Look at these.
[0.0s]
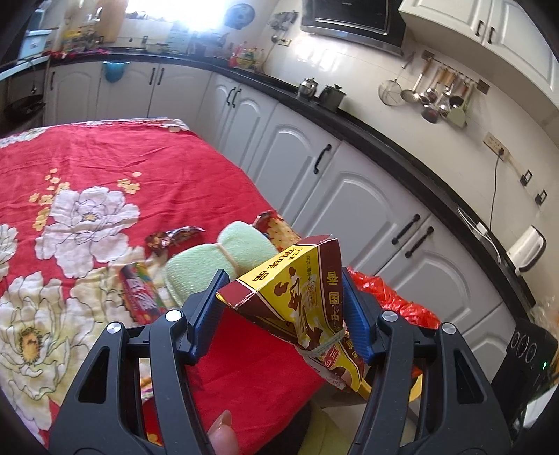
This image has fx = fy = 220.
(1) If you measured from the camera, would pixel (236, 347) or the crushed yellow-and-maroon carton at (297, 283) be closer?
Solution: The crushed yellow-and-maroon carton at (297, 283)
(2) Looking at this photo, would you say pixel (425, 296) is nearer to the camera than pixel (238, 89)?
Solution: Yes
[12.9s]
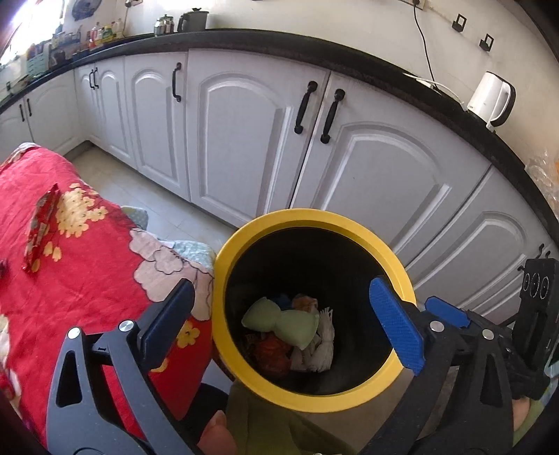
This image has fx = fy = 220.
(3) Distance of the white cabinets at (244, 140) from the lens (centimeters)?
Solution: About 53.8 cm
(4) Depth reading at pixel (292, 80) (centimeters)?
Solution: About 38.2 cm
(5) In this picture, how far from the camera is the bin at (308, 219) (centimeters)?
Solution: About 31.6 cm
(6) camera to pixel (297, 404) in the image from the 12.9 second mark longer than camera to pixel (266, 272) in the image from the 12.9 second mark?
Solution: No
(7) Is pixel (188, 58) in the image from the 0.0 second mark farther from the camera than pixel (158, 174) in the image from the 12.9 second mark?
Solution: Yes
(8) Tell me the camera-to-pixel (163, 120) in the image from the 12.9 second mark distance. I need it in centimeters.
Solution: About 61.5 cm
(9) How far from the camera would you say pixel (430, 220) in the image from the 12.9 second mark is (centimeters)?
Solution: About 43.5 cm
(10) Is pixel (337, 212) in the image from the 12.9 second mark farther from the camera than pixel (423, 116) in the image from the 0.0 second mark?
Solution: No
